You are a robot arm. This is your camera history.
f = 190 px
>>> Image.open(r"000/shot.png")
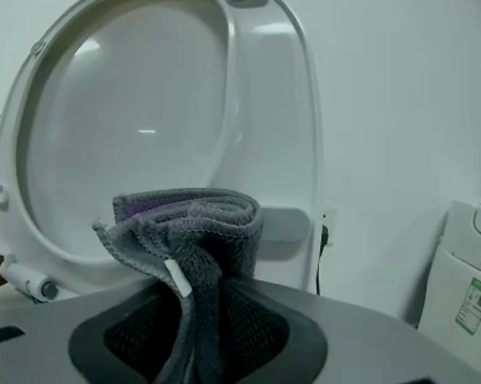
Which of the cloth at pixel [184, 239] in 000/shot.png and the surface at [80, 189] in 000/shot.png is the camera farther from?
surface at [80, 189] in 000/shot.png
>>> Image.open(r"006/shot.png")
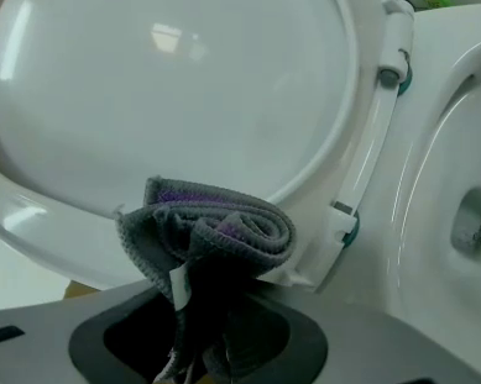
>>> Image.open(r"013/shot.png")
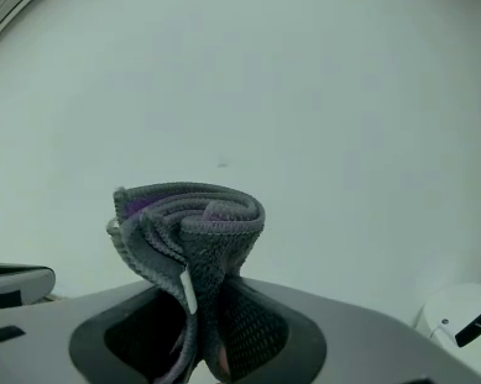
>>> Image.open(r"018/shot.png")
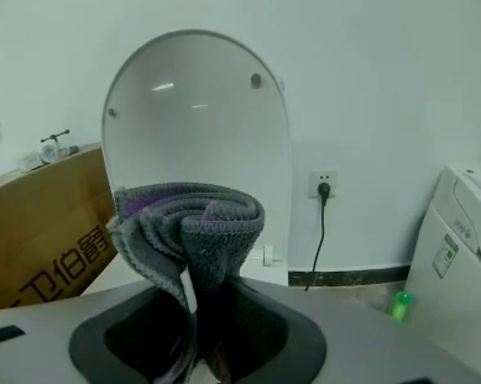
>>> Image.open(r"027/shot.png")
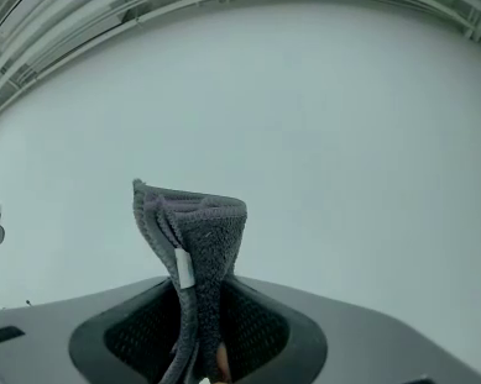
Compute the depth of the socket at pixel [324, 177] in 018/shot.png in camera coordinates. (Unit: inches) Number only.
20.9
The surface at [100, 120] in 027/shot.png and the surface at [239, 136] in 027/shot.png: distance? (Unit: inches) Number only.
28.3
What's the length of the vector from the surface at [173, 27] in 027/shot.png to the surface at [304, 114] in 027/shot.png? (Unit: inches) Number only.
42.0
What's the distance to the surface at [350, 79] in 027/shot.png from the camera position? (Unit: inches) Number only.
26.1
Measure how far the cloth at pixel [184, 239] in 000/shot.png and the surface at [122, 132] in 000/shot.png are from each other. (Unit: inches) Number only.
4.6
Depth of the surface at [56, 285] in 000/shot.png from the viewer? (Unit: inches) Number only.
5.0
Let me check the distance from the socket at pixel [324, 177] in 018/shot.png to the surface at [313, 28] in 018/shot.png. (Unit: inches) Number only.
15.6
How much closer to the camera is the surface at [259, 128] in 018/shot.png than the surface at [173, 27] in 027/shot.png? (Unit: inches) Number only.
25.6
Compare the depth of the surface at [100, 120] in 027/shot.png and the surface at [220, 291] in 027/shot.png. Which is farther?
surface at [100, 120] in 027/shot.png
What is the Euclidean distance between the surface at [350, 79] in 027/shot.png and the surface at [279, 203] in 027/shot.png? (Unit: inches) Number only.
24.0
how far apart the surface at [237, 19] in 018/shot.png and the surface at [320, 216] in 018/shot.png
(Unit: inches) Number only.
24.0
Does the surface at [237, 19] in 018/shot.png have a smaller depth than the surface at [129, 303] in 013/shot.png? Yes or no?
no
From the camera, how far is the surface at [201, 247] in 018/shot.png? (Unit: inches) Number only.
3.4
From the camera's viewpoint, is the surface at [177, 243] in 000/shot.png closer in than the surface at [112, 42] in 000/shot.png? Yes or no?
yes
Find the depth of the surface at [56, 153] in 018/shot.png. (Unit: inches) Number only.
16.2
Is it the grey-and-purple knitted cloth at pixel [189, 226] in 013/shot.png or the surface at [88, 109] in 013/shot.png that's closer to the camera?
grey-and-purple knitted cloth at pixel [189, 226] in 013/shot.png
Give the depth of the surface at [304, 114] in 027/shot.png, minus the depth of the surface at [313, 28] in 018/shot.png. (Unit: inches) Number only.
10.0
